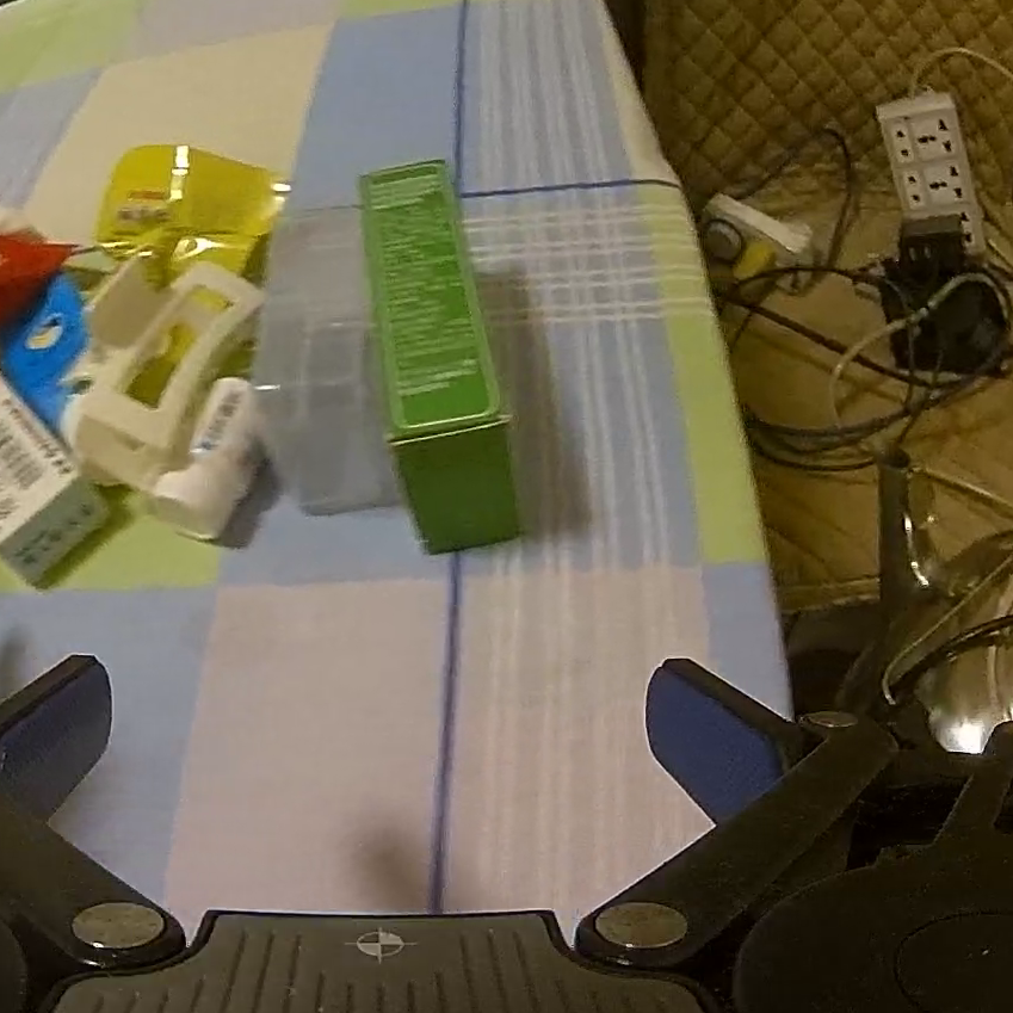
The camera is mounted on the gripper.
Input: If the power strip were shoved to the left across the picture, would it head toward the middle or the edge?
Output: the middle
Input: If the power strip were dragged vertically to the bottom of the photo, would the bottom-right quarter contain it?
Output: yes
